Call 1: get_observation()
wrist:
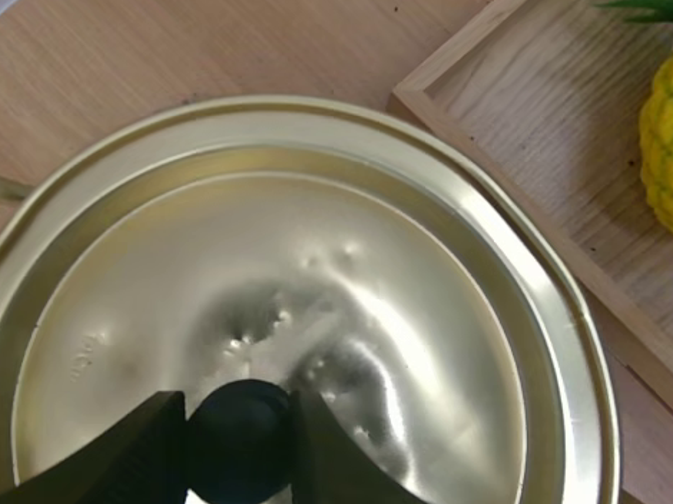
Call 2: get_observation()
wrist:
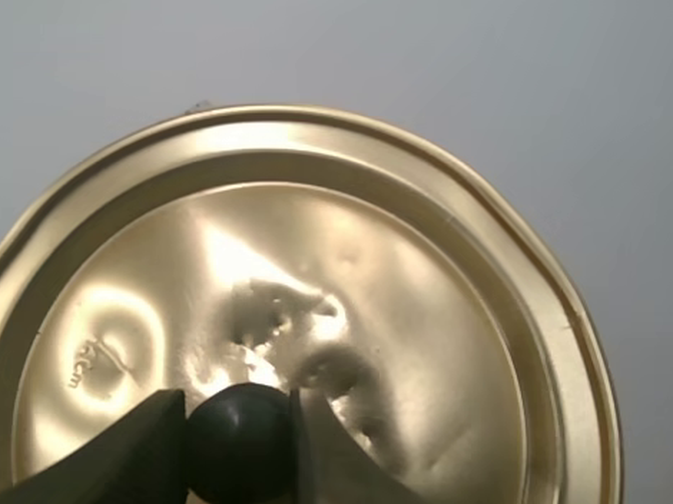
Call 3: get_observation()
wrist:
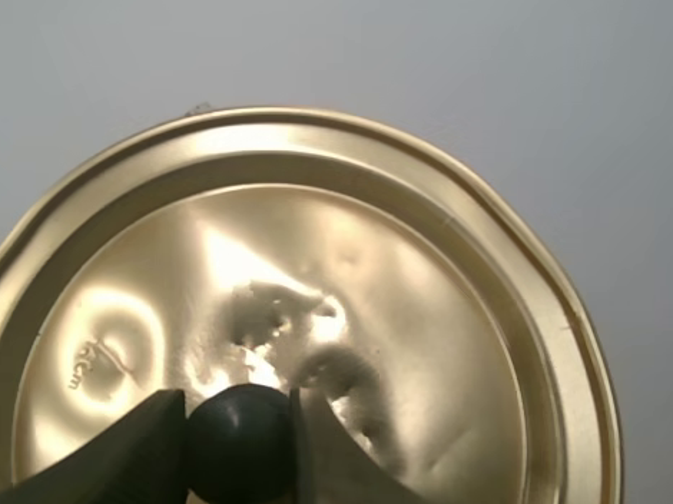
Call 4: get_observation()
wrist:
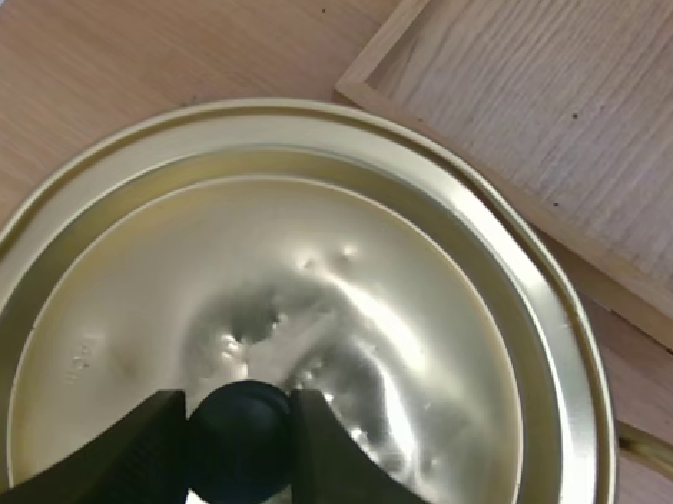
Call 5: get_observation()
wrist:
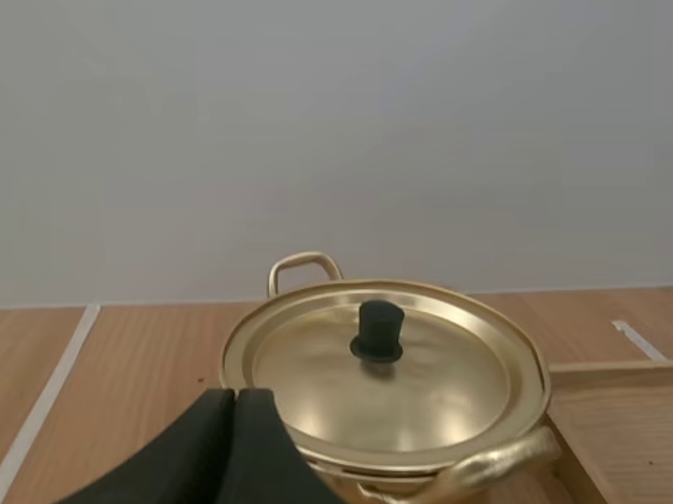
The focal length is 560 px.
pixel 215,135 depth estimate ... 43.8 cm.
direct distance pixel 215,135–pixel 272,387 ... 23.7 cm.
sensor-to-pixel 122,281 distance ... 48.2 cm.
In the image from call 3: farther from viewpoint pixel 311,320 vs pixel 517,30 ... Pixel 517,30.
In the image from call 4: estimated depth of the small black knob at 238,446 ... 11.6 cm.
